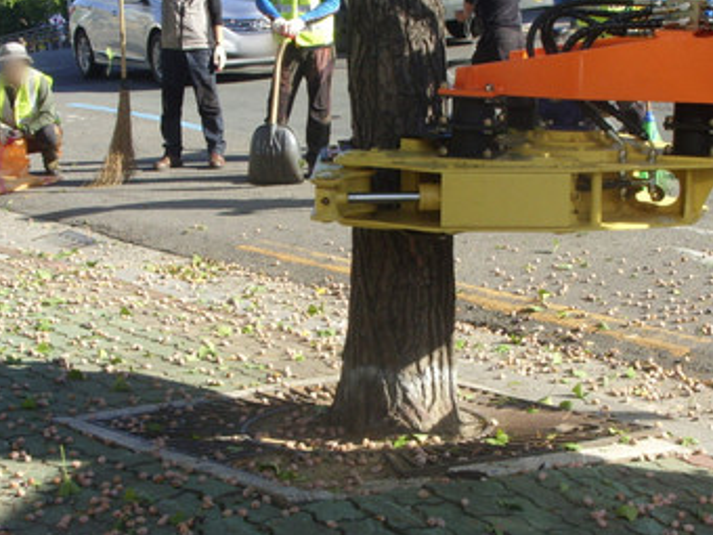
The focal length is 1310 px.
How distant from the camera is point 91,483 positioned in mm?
4724

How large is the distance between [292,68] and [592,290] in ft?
14.8

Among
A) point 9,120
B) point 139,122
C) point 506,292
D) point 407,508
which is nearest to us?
point 407,508

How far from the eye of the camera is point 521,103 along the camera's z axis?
473 centimetres

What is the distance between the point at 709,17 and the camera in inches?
172

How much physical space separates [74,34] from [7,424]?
19.3 m

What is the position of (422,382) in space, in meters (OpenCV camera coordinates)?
(0.26, 0.45, 5.08)

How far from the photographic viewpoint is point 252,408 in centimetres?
564

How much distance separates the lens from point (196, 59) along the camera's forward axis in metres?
12.3

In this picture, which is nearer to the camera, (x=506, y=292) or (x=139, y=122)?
(x=506, y=292)

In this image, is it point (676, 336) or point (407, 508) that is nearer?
point (407, 508)

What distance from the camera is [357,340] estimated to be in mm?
5123

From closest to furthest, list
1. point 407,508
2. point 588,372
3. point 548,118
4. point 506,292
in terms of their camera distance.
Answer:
point 407,508, point 548,118, point 588,372, point 506,292

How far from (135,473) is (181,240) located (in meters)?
5.01

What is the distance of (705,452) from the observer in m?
4.92

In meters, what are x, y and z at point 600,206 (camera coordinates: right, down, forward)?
(0.84, -0.21, 4.46)

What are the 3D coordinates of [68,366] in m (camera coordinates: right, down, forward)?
(-1.36, 0.46, 6.31)

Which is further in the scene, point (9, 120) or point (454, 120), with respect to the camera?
point (9, 120)

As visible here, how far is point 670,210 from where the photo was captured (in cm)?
456

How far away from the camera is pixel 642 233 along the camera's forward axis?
344 inches

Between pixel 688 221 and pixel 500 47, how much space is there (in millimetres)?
5493

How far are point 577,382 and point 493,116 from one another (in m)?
1.79

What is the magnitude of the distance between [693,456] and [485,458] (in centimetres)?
79
